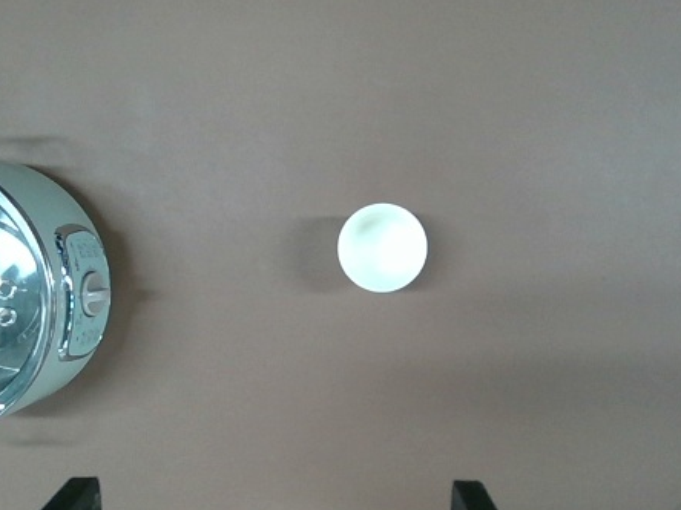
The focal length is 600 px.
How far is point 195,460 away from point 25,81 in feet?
1.406

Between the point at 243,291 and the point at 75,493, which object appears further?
the point at 243,291

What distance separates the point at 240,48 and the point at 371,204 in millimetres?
202

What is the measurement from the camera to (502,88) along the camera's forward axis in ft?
1.956

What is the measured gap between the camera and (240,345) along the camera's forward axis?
608mm

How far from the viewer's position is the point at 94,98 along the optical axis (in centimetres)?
59.7

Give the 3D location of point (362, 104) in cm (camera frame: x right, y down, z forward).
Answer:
(2.1, -14.8, 59.8)

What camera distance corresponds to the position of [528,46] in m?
0.594

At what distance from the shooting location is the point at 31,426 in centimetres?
61.2

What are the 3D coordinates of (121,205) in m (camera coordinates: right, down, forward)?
(-0.224, -0.050, 0.602)

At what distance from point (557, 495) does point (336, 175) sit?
15.85 inches

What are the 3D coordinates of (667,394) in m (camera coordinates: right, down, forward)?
(0.332, 0.142, 0.608)

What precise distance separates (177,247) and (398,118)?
257mm

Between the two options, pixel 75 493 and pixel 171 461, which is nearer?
pixel 75 493

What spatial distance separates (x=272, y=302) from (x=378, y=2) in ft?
1.029

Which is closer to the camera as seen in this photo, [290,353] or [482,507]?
[482,507]

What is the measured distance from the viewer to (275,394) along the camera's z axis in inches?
24.03

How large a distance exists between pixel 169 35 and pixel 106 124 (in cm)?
10.9

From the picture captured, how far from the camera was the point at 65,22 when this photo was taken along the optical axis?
0.594m

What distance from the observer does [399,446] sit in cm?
61.2

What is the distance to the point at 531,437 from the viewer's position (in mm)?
611
